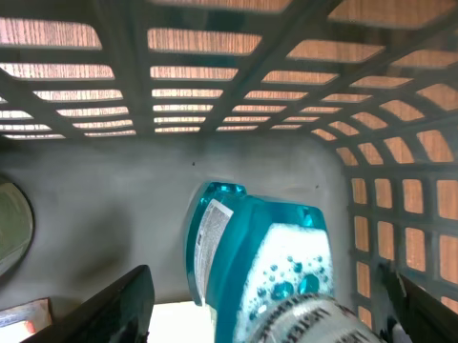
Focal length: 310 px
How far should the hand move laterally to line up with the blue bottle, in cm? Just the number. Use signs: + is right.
0.4
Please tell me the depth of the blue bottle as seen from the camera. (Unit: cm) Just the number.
9.6
